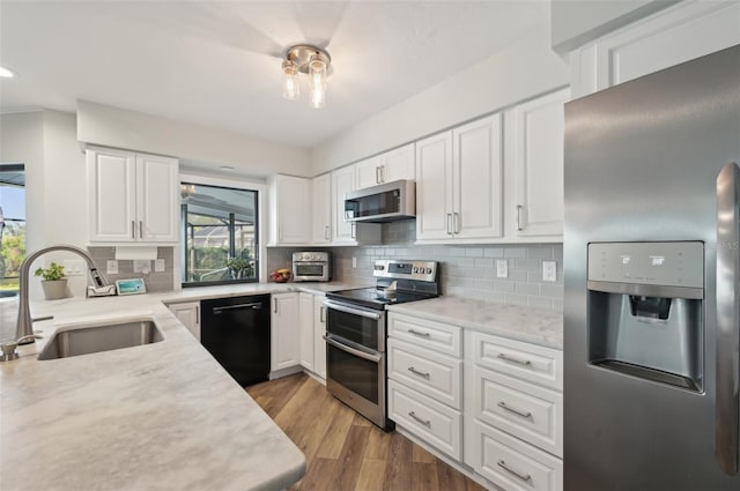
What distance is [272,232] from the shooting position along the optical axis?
354 cm

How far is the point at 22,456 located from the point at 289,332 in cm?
263

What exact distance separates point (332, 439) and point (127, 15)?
266 cm

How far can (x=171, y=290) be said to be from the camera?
3.01 m

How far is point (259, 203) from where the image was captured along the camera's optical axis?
146 inches

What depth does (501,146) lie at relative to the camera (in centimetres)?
193

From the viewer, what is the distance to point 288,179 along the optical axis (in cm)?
351

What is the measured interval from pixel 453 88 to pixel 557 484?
7.31 feet

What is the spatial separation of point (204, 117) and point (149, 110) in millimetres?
392

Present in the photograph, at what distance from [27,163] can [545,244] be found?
155 inches

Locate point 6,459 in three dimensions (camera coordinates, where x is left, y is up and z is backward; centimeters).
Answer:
(64, -38, -56)

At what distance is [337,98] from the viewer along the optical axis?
2438 mm

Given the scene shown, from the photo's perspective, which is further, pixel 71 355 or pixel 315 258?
pixel 315 258

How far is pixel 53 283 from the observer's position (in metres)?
2.48

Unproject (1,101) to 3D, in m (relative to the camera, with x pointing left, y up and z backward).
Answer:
(2.71, 1.06, -2.37)

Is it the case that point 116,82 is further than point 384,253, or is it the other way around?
point 384,253

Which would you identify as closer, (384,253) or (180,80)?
(180,80)

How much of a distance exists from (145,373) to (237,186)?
2.91 meters

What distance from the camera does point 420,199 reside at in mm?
2430

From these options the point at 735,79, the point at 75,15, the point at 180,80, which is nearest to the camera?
the point at 735,79

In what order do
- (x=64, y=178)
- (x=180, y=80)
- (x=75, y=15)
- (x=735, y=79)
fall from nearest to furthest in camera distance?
1. (x=735, y=79)
2. (x=75, y=15)
3. (x=180, y=80)
4. (x=64, y=178)

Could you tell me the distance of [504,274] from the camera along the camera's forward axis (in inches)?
87.4

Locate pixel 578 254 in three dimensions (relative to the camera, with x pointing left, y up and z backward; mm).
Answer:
(-771, -34, -1187)
